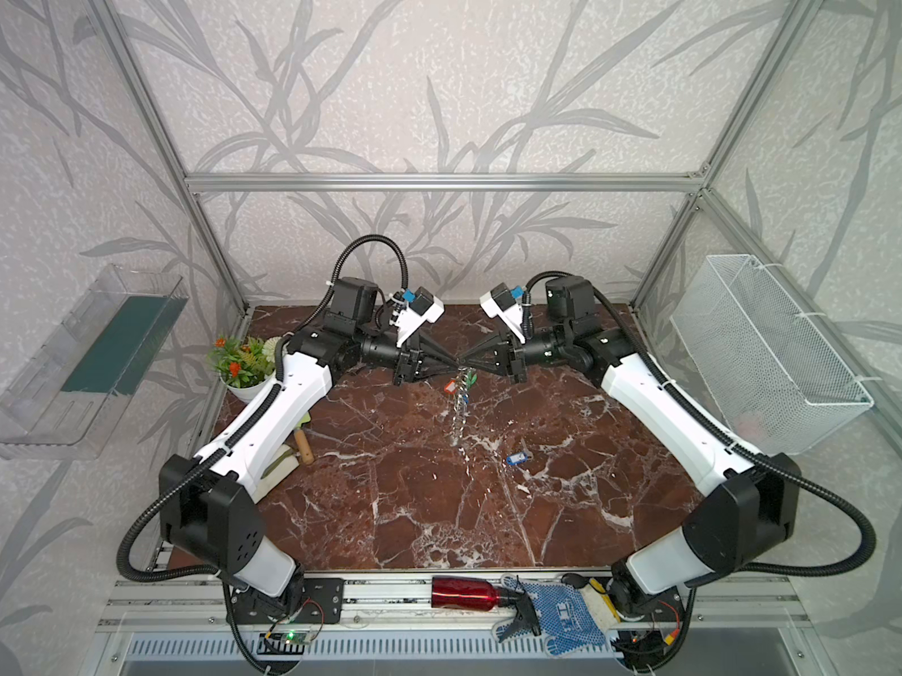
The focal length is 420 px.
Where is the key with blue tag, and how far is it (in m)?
(521, 457), 0.927 m
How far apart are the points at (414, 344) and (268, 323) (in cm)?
70.4
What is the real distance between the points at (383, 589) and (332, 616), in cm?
9.8
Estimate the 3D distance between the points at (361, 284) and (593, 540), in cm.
67.3
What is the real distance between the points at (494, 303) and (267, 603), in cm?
60.8
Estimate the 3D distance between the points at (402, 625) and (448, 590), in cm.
10.5
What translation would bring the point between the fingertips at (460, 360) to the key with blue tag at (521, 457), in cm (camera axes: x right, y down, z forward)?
15.6, 22.8, 23.4
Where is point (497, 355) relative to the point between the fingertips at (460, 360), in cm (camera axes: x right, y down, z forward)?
5.8, -0.8, -2.1
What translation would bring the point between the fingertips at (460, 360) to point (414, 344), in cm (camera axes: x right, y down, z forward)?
-7.6, -2.7, -4.6
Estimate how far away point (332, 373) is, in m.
0.568
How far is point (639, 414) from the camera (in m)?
0.535
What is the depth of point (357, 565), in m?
0.793
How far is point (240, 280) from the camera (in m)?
1.212
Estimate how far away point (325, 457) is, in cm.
93.5
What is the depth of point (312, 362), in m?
0.547
